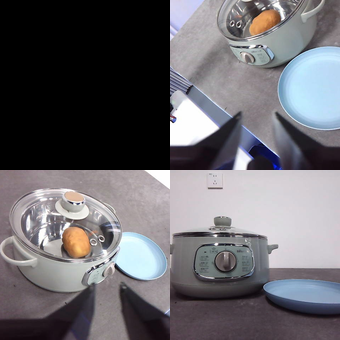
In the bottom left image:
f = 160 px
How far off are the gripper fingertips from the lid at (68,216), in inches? 9.2
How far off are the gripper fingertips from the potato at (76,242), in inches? 10.0
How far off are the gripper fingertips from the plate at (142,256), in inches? 16.9
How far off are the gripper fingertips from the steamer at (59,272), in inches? 7.8
